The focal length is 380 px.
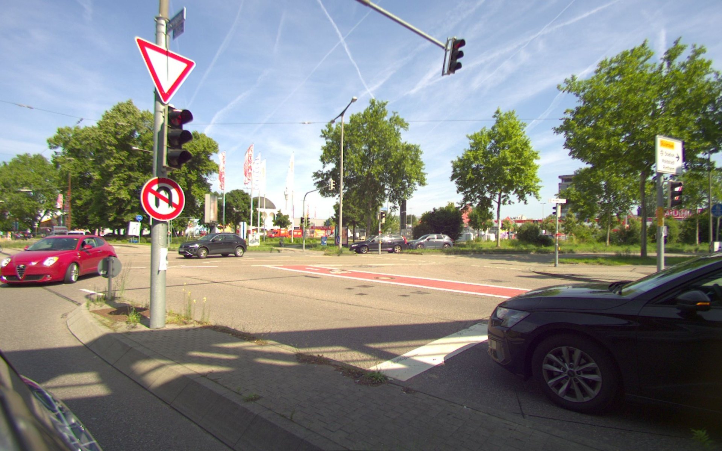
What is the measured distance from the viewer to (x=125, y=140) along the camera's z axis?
57556 mm

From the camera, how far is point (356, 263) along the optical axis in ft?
69.6

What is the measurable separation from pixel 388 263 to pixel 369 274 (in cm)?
688

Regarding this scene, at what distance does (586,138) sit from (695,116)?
15.1ft

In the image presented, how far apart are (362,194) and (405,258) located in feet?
52.0

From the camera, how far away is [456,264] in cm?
2064

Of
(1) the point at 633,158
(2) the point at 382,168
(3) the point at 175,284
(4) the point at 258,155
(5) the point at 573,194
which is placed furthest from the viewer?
(4) the point at 258,155

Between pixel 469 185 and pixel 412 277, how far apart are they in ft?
107

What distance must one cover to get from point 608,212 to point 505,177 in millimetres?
17335

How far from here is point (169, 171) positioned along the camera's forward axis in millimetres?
58807

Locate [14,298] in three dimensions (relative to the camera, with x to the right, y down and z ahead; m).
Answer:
(-7.87, 1.67, 8.65)

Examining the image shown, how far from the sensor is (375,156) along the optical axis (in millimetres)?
39109

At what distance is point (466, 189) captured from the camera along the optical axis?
1726 inches

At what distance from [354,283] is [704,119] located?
2174 cm

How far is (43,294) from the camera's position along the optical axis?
9.29m

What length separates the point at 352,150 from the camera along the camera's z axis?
3376 centimetres

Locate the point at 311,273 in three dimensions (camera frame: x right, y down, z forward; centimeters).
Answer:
(-171, 190, 1478)

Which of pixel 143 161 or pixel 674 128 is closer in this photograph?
pixel 674 128

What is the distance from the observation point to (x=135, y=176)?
58675 mm

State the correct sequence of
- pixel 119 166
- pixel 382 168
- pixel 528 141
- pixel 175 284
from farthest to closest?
pixel 119 166, pixel 528 141, pixel 382 168, pixel 175 284

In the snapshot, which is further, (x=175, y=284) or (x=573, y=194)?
(x=573, y=194)

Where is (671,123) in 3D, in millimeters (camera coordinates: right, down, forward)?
(15501, -4807, 18414)

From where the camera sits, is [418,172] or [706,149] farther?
[418,172]
